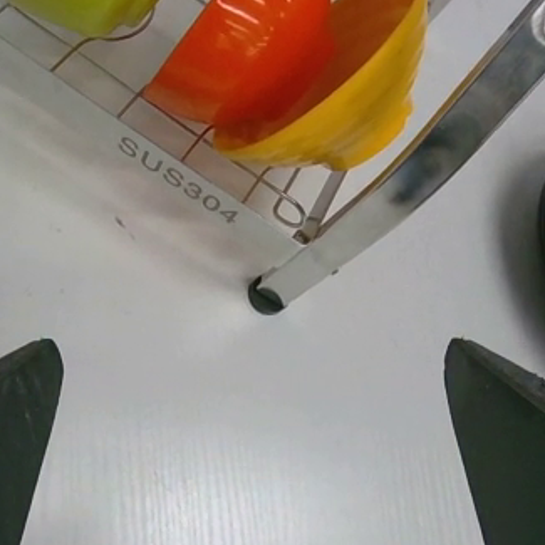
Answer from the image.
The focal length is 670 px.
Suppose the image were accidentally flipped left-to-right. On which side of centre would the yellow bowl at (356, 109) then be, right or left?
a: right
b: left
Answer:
b
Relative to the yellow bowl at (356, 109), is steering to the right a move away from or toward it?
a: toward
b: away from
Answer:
a
